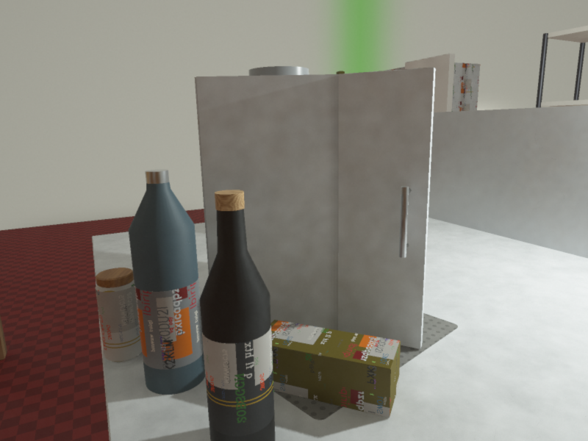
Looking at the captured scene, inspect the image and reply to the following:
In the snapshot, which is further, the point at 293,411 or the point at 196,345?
the point at 196,345

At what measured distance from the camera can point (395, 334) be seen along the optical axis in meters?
0.710

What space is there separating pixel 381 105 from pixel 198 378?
48.7 centimetres

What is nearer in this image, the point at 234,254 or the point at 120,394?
the point at 234,254

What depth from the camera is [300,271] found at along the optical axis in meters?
0.734

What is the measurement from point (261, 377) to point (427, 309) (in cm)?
49.4

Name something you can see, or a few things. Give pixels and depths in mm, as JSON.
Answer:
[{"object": "jar", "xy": [118, 314], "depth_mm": 661}, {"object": "box", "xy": [336, 367], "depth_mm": 553}, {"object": "bottle", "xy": [237, 334], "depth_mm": 434}]

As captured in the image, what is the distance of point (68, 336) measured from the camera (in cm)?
210.0

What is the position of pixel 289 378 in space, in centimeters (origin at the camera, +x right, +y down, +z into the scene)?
(-0.6, 21.7, 58.5)

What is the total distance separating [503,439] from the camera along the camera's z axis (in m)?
0.501

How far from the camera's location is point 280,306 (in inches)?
29.35

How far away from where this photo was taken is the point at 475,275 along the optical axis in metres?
1.030

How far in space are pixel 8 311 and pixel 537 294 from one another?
2645 millimetres

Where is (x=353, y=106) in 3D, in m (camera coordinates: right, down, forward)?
(0.093, -0.177, 0.659)

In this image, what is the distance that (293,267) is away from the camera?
28.79 inches

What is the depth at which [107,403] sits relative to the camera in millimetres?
584

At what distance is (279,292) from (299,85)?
347mm

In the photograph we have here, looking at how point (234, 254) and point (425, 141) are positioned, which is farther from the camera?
point (425, 141)
